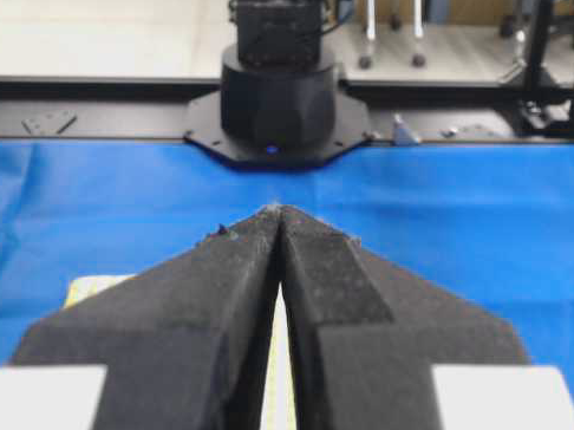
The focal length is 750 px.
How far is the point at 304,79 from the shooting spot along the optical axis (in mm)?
743

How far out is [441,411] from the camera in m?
0.075

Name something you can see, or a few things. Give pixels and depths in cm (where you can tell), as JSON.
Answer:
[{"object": "yellow towel", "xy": [98, 288]}, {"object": "blue cloth", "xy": [475, 228], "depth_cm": 69.1}]

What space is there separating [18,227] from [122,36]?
297.4cm

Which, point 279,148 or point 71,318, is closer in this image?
point 71,318

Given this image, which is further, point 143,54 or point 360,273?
point 143,54

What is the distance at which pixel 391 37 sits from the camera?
136.40 inches

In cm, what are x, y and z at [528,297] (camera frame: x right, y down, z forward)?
(19.5, 6.6, 61.2)

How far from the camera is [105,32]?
351.9 centimetres

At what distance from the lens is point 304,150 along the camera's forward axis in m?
0.779

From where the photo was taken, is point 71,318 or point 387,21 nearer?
point 71,318

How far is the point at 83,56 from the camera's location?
10.683 ft

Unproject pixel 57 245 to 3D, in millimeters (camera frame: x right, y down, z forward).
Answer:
(-200, 26, 650)

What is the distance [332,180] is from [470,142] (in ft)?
0.585

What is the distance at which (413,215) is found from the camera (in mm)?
707

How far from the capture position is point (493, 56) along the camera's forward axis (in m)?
3.290

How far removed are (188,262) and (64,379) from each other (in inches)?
1.74

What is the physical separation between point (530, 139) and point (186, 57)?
260.8 centimetres
